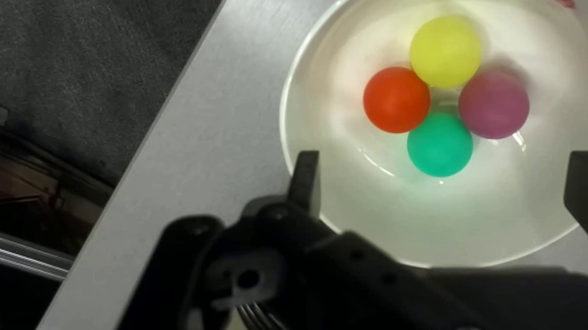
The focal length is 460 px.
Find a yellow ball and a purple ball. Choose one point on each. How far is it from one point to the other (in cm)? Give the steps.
Yellow ball: at (445, 51), depth ≈ 24.3 cm
Purple ball: at (494, 105), depth ≈ 25.5 cm
Gap in the image plane ≈ 4.1 cm
Depth gap = 25.5 - 24.3 = 1.2 cm
Total distance = √(gap in the image plane² + depth gap²) = √(4.1² + 1.2²) = 4.3 cm
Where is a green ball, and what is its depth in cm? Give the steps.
Location: (440, 145)
Opposite edges: (418, 169), (463, 123)
Span in pixels = √((463 - 418)² + (169 - 123)²) = 64 px
Physical span ≈ 3.8 cm
Distance from the camera = focal length × physical span / span in pixels = 460 × 3.8 / 64 = 27.3 cm
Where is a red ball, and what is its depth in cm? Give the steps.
Location: (397, 100)
Opposite edges: (372, 76), (419, 124)
Span in pixels = √((419 - 372)² + (124 - 76)²) = 67 px
Physical span ≈ 3.9 cm
Distance from the camera = focal length × physical span / span in pixels = 460 × 3.9 / 67 = 26.8 cm
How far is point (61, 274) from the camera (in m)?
0.944
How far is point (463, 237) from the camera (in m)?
0.273
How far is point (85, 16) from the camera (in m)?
1.105
